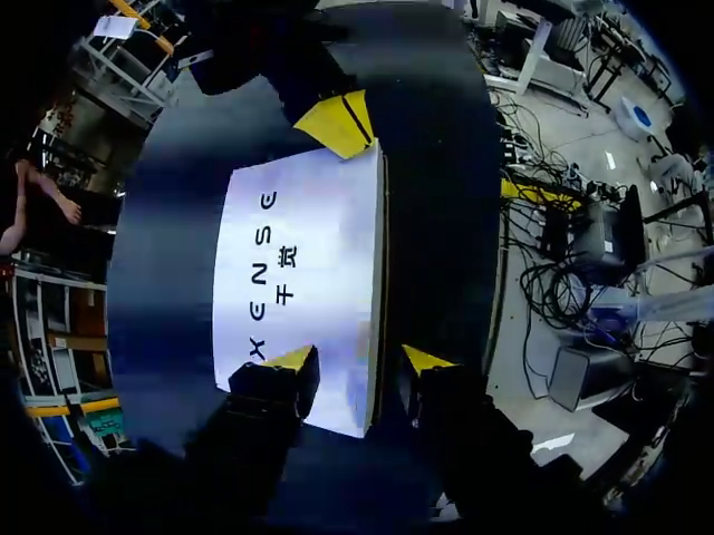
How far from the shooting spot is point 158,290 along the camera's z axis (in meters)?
0.243

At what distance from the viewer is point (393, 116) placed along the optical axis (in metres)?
0.205

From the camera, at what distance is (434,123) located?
0.196 meters

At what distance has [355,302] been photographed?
0.139 metres

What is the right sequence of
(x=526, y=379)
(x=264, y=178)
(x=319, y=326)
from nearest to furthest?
(x=319, y=326) → (x=264, y=178) → (x=526, y=379)

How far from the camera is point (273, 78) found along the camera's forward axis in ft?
0.304

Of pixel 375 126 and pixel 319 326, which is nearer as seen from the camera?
pixel 319 326

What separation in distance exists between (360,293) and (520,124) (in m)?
1.399

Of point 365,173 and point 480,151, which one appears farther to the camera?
point 480,151

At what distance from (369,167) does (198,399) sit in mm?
325

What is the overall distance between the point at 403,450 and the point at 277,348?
0.487ft

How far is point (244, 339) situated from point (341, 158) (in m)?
0.154

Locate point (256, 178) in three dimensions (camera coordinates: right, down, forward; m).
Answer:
(-0.087, -0.070, 0.177)

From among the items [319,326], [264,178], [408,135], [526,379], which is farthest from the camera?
[526,379]

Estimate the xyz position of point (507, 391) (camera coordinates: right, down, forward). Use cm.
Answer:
(58.3, 51.3, 68.8)

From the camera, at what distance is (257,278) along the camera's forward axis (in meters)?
0.163

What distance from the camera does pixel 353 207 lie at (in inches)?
5.89

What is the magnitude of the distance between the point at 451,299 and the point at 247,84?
41.3 cm

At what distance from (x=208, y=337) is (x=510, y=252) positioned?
93.8cm

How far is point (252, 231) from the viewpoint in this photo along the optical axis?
0.170m

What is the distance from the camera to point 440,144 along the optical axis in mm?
192

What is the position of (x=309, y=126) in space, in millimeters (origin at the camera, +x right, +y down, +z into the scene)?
(-27, -74, 113)

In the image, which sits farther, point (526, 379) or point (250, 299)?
point (526, 379)
